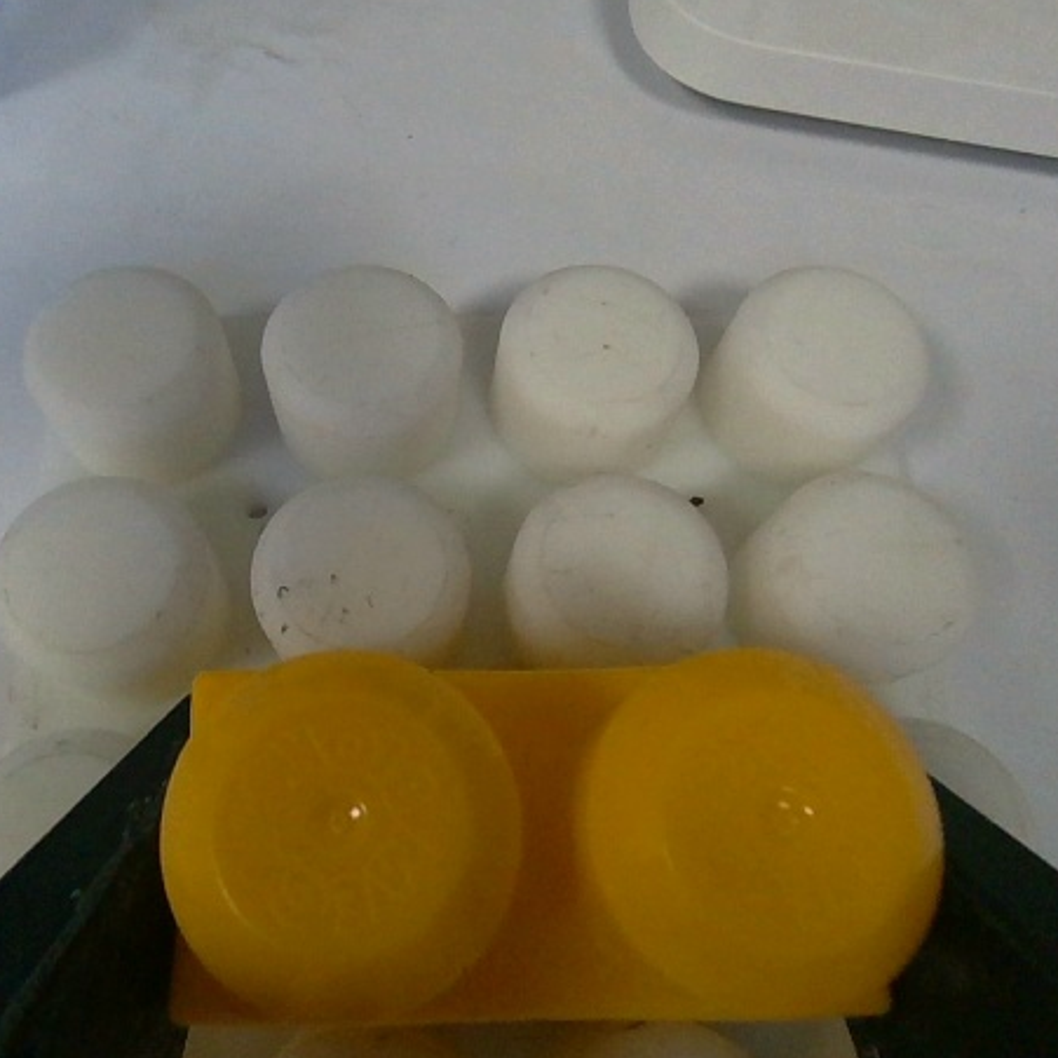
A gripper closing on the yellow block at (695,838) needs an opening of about 2.7 centimeters.
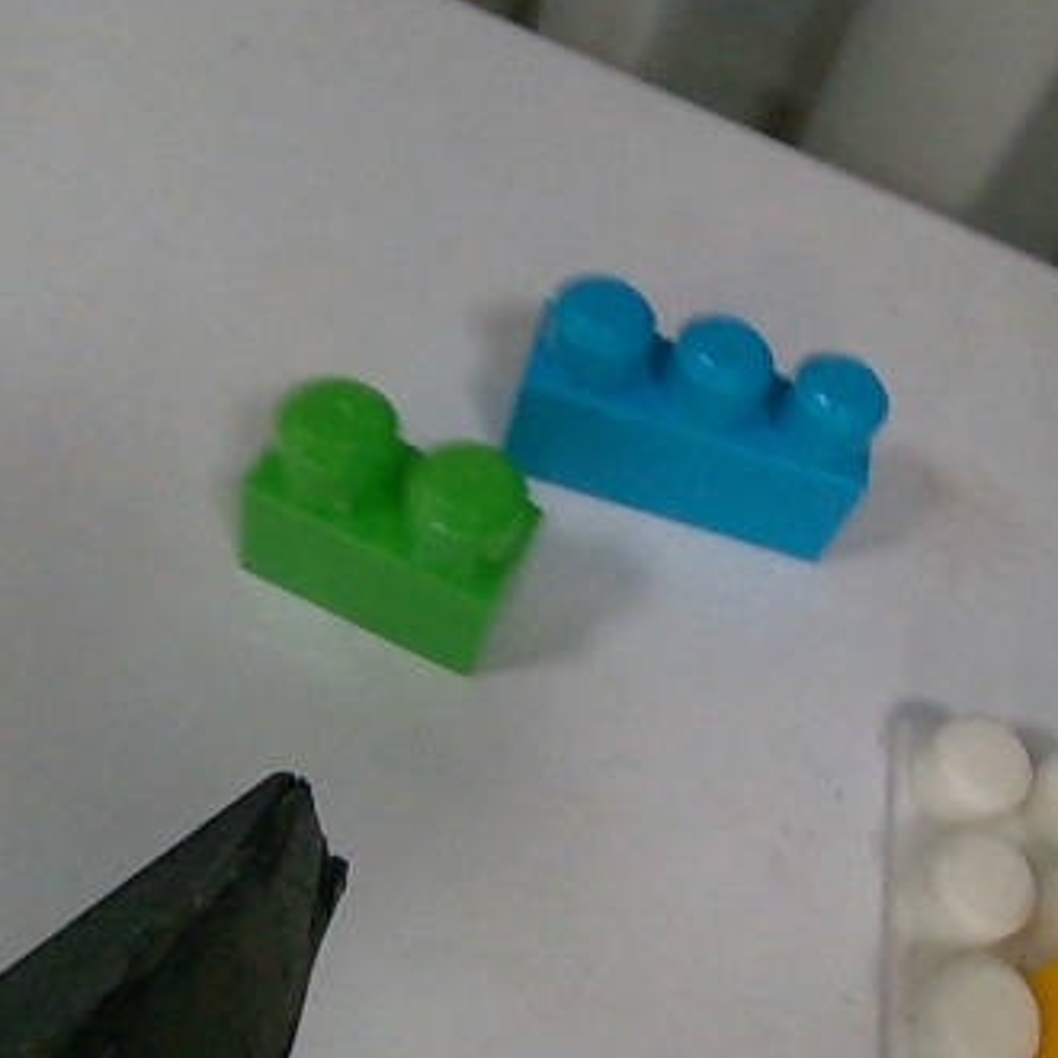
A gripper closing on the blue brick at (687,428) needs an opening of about 5.7 centimeters.
